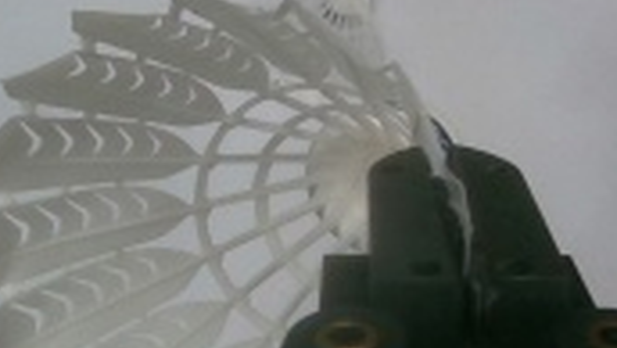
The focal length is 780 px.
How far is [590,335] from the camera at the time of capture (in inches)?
2.78

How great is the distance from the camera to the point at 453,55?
0.422 metres

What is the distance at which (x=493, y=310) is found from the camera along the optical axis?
0.253ft

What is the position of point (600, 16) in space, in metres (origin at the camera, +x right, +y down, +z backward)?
(0.174, -0.094, -0.449)

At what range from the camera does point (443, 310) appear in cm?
8.0

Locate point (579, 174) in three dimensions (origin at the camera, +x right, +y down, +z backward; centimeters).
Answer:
(14.2, 0.0, -40.0)

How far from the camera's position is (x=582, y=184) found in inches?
15.64

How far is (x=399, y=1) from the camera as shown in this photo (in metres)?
0.433

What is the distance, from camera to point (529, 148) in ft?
1.318

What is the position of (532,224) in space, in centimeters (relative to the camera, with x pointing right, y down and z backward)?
(2.7, 0.6, -9.1)

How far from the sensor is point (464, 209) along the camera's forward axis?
9.8cm

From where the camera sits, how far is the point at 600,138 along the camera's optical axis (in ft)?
1.350
